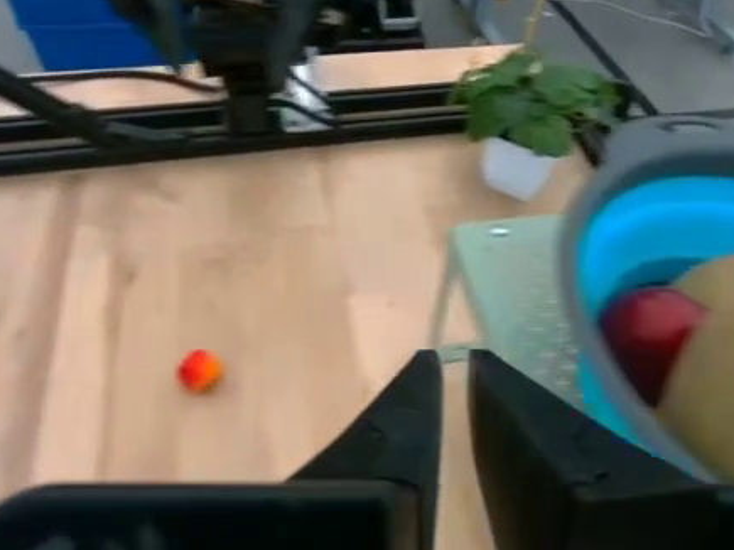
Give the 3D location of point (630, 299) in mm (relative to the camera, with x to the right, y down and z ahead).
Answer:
(113, 10, 226)

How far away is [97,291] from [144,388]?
0.111 metres

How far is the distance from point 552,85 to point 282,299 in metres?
0.302

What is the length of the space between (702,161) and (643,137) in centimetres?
3.1

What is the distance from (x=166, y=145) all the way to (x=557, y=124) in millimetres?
388

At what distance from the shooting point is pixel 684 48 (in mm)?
2441

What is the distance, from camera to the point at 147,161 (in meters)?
0.579

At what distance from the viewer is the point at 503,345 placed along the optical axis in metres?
0.270

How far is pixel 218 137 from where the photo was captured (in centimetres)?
58.1

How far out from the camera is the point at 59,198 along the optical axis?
1.783 ft

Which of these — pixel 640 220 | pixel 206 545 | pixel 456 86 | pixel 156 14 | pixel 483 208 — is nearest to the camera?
pixel 206 545

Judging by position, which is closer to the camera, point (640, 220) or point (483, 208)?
point (640, 220)

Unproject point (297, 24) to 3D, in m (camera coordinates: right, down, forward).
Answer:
(-0.045, -0.164, 0.358)

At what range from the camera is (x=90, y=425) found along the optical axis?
1.306 feet

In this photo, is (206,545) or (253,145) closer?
(206,545)

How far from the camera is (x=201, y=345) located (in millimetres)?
444

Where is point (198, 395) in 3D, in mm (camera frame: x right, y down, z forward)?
(-126, 91, 416)

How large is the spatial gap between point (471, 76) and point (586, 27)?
7.997 ft

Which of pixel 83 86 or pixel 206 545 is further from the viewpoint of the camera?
pixel 83 86

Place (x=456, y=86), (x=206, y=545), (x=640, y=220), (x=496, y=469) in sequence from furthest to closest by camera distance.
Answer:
(x=456, y=86) > (x=640, y=220) > (x=496, y=469) > (x=206, y=545)

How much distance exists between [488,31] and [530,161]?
2.138 m

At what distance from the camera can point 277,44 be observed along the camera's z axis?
359 millimetres

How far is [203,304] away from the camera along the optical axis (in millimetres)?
469
